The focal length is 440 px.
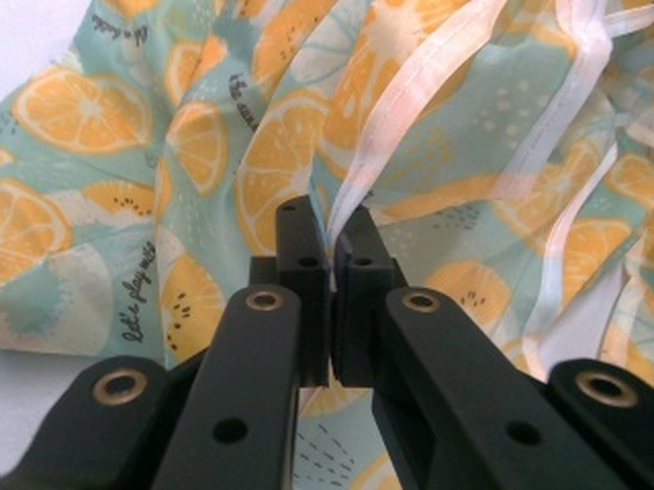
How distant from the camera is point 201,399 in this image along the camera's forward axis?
0.179ft

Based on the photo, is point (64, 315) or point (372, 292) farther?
point (64, 315)

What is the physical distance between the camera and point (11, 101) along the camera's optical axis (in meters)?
0.157

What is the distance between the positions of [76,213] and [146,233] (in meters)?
0.023

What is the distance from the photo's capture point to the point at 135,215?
0.488 feet

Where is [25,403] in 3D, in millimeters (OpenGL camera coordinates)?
(-90, -48, -124)

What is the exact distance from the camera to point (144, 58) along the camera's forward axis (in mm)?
179

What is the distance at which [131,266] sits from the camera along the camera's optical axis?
13.3cm

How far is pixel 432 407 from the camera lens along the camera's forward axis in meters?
0.060

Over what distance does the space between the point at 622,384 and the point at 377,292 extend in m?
0.039

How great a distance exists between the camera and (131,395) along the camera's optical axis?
58 millimetres

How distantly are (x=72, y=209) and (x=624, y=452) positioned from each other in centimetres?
14.9

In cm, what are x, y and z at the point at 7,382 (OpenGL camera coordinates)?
(-9.8, -4.2, -12.6)

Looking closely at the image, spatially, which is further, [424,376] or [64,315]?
[64,315]

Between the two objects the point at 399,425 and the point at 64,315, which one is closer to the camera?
the point at 399,425

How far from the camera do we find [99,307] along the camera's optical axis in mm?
125

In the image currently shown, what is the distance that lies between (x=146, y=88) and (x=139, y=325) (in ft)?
0.350
